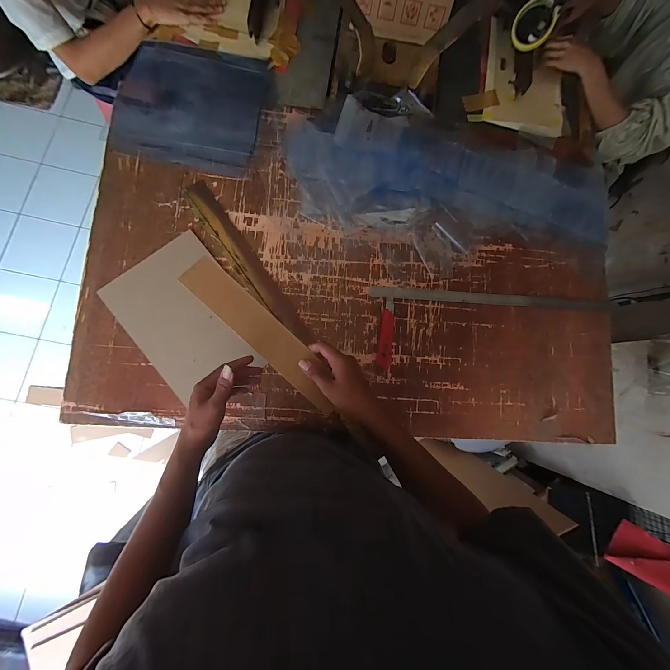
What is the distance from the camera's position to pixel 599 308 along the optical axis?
27.67 inches

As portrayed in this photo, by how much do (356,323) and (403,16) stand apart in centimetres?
83.0

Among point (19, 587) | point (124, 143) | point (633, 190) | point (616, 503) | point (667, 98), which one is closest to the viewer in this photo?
point (124, 143)

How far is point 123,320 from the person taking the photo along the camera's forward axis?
0.609m

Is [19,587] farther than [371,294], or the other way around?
[19,587]

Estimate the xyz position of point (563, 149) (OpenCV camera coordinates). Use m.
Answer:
(0.635, -0.516, 0.799)

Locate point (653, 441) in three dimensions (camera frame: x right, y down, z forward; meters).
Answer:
(0.814, 0.271, 0.734)

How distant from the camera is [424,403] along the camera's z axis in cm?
64.7

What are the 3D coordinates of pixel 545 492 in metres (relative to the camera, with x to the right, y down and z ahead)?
(0.689, 0.516, 0.940)

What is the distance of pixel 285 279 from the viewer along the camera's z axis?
0.651 metres

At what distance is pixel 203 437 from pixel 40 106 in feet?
8.272

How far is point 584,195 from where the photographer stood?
738mm

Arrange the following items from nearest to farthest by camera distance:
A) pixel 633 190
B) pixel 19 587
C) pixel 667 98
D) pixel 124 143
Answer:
1. pixel 124 143
2. pixel 667 98
3. pixel 633 190
4. pixel 19 587

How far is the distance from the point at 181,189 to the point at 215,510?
665mm

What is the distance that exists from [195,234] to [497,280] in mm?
721

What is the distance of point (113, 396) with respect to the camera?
1.946 ft

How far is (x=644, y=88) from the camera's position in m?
0.861

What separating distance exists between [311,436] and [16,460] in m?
1.869

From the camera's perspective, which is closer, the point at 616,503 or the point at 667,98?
the point at 667,98

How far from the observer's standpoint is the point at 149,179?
657 mm

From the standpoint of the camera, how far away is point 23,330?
148.6cm

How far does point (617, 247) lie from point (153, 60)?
1.772 m
